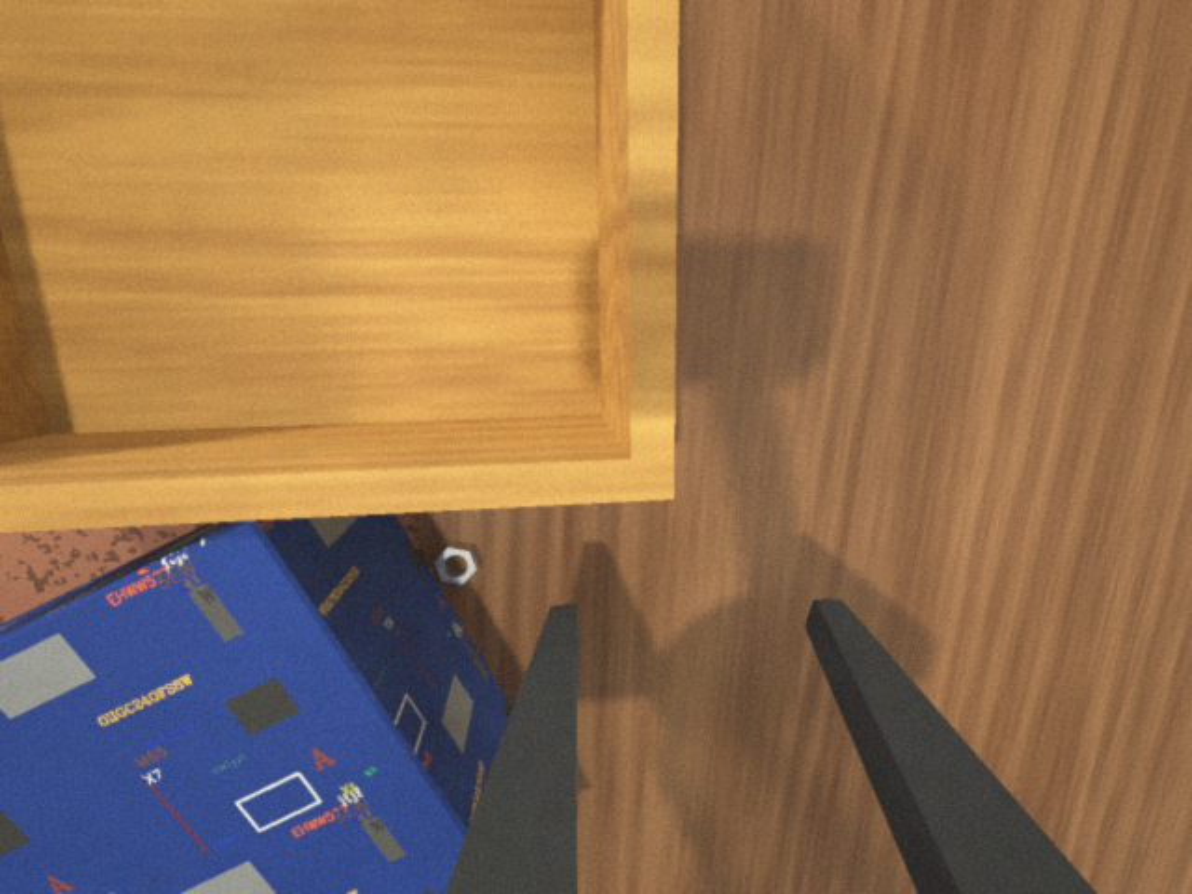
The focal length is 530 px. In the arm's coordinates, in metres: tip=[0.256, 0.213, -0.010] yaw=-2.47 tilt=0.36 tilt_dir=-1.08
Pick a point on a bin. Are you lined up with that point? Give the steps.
Bin: pixel (334, 257)
Spot straight below the gripper: (657, 543)
Error right in the image ~ -0.078 m
Error up in the image ~ 0.077 m
Image right, in the arm's axes = (cos(yaw), sin(yaw)) = (cos(-2.47), sin(-2.47)) = (-0.783, -0.622)
Image up, in the arm's axes = (-sin(yaw), cos(yaw)) = (0.622, -0.783)
Move = error right * image right + error up * image up = -0.078 * (-0.783, -0.622) + 0.077 * (0.622, -0.783) = (0.109, -0.012) m
New position = tip + move = (0.256, 0.213) + (0.109, -0.012) = (0.365, 0.201) m
Length of the move = sqrt(0.109**2 + (-0.012)**2) = 0.110 m
Lined up (within 0.02 m)? 0.110 >= 0.02, so no
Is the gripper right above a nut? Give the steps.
Nut: pixel (453, 572)
Spot straight below the gripper: (657, 543)
Error right in the image ~ -0.057 m
Error up in the image ~ -0.004 m
Image right, in the arm's axes = (cos(yaw), sin(yaw)) = (cos(-2.47), sin(-2.47)) = (-0.783, -0.622)
Image up, in the arm's axes = (-sin(yaw), cos(yaw)) = (0.622, -0.783)
Move = error right * image right + error up * image up = -0.057 * (-0.783, -0.622) + (-0.004) * (0.622, -0.783) = (0.042, 0.039) m
New position = tip + move = (0.256, 0.213) + (0.042, 0.039) = (0.298, 0.252) m
Length of the move = sqrt(0.042**2 + 0.039**2) = 0.057 m
Lined up (within 0.02 m)? 0.057 >= 0.02, so no
